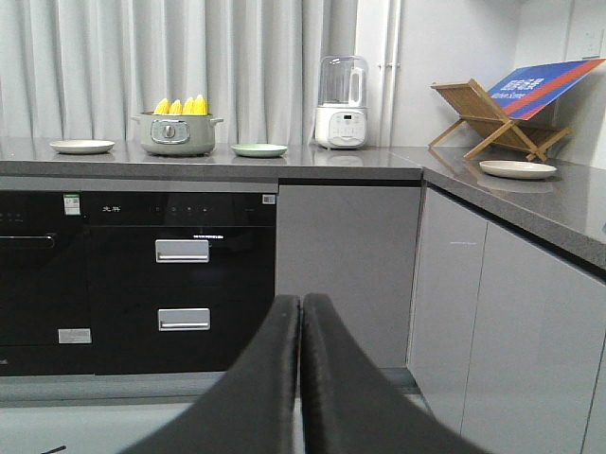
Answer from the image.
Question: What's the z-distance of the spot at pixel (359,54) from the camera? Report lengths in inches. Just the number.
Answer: 79.5

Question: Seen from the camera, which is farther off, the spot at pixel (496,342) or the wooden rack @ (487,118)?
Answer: wooden rack @ (487,118)

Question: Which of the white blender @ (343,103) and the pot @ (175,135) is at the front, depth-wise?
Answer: pot

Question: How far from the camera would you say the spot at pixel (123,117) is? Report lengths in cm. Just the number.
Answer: 199.9

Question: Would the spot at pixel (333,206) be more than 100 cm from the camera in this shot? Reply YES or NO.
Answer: YES

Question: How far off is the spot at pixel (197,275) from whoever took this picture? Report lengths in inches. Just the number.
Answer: 60.0

